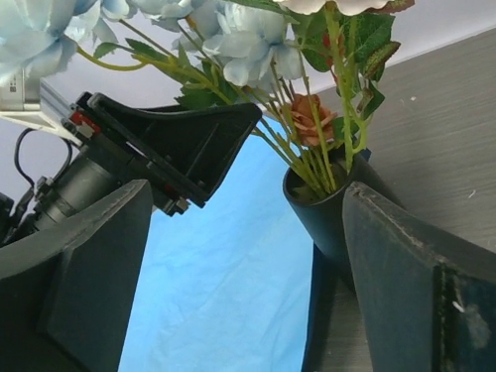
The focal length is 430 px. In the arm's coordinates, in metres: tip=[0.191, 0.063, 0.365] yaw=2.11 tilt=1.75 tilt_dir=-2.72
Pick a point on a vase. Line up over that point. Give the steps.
Vase: pixel (320, 213)
Going straight down, the gripper lands: below the picture
Gap right in the picture: about -0.036 m
Gap up in the picture: about 0.127 m
Picture right, in the arm's axes = (cos(yaw), sin(yaw)) = (cos(2.11), sin(2.11)) = (-0.513, 0.858)
Picture up, in the arm's axes = (-sin(yaw), cos(yaw)) = (-0.858, -0.513)
Move = gap right * picture right + gap up * picture up = -0.036 * (-0.513, 0.858) + 0.127 * (-0.858, -0.513) = (-0.090, -0.096) m
New position = tip + move = (0.191, 0.063) + (-0.090, -0.096) = (0.101, -0.033) m
Distance to move = sqrt((-0.090)^2 + (-0.096)^2) = 0.132 m
Lined up to begin with (within 0.02 m)? 0.132 >= 0.02, so no
